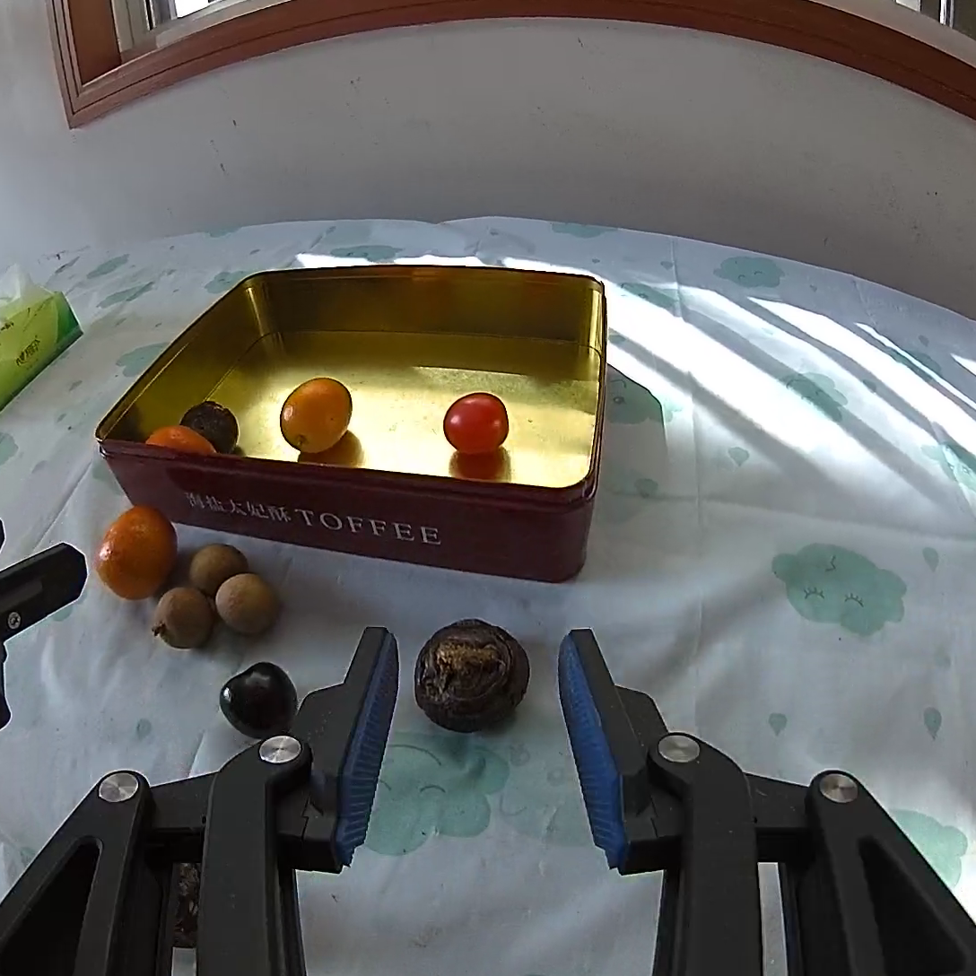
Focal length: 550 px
### Suppose a sound pulse were emitted from the camera. Which would it hit sooner, the dark wrinkled fruit seen at column 472, row 669 or the red tomato seen at column 477, row 426? Format: JSON
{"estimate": "the dark wrinkled fruit"}

### For which would a laser rangefinder at the camera measure a longer light flight time: the dark wrinkled fruit seen at column 472, row 669 or the red tomato seen at column 477, row 426? Format: JSON
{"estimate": "the red tomato"}

